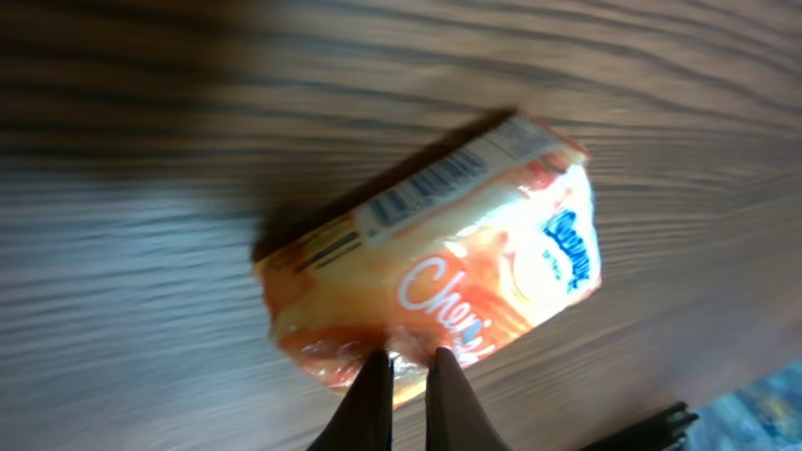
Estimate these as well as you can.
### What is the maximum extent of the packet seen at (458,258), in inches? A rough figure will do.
Roughly 3 inches at its longest.

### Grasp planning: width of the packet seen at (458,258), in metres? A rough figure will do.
Maybe 0.05 metres.

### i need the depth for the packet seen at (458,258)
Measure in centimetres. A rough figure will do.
Maybe 8 centimetres.

